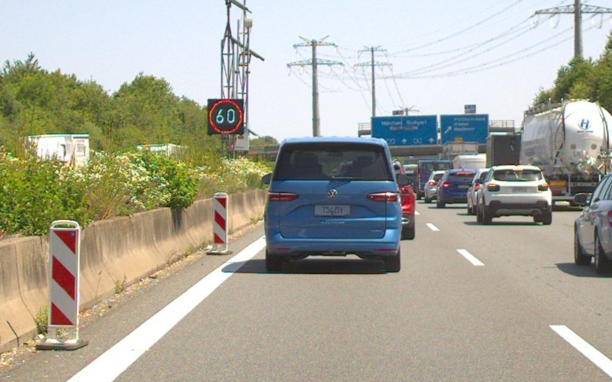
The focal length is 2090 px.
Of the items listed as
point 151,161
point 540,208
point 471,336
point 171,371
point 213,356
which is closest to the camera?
point 171,371

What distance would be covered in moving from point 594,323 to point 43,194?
5325 mm

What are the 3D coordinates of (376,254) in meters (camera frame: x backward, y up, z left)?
(-29.10, -0.89, -0.97)

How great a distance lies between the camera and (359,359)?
52.3ft

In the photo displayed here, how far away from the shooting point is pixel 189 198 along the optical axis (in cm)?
3324

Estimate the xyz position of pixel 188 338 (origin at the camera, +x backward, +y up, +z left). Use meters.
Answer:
(-17.85, -1.25, 1.01)

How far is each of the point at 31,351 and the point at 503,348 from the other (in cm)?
379

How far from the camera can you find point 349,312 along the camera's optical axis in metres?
21.0

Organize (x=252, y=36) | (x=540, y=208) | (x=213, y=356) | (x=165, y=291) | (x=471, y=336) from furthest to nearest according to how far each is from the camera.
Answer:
(x=252, y=36) → (x=540, y=208) → (x=165, y=291) → (x=471, y=336) → (x=213, y=356)

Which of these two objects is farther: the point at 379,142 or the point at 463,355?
the point at 379,142

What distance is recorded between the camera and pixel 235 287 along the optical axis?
2539 centimetres

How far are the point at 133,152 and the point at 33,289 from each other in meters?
9.72

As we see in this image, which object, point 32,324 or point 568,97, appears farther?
point 568,97

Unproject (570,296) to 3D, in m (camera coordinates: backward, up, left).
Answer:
(-23.66, -1.19, -3.00)

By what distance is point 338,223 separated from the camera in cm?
2821

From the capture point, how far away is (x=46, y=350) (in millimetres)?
16498

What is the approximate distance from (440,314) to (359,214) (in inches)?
304

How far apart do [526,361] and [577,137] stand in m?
55.9

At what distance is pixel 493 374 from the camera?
1503 centimetres

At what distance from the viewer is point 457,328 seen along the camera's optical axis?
1898 centimetres

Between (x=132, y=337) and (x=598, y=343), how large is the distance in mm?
3956

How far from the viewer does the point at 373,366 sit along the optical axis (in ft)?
51.2

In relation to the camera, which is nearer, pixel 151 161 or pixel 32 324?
pixel 32 324
